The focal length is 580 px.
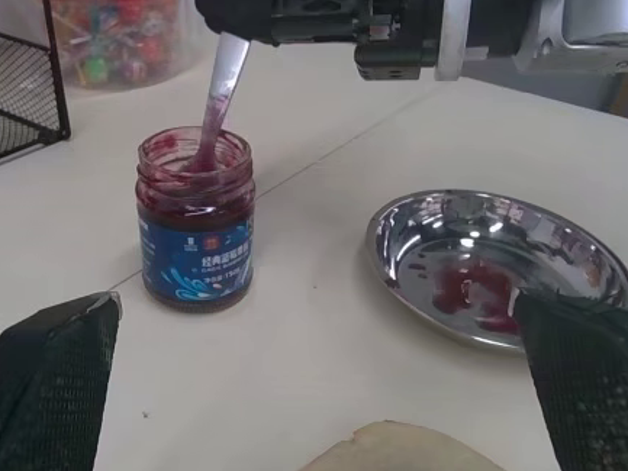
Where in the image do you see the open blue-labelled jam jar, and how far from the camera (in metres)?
[196,216], 0.256 metres

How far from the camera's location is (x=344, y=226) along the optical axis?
0.372 meters

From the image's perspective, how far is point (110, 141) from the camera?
1.438 ft

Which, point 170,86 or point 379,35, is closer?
point 379,35

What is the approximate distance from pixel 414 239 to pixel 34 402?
0.995 feet

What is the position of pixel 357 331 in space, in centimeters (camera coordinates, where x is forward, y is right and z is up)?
(29.1, 2.2, -4.9)

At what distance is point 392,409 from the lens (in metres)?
0.251

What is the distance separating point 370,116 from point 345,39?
0.289 metres

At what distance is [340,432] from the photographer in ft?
0.778

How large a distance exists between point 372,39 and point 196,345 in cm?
15.8

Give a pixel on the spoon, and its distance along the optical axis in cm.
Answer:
(216, 105), 26.4 cm

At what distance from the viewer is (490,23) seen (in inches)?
9.15

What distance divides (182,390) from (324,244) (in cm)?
14.0

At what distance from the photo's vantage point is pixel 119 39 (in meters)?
0.514

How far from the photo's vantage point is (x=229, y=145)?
10.79 inches

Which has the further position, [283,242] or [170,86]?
[170,86]

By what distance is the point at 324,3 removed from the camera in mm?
240

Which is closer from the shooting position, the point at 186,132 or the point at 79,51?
the point at 186,132

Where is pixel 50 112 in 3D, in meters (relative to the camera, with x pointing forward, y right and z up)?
(0.463, -0.219, 0.103)
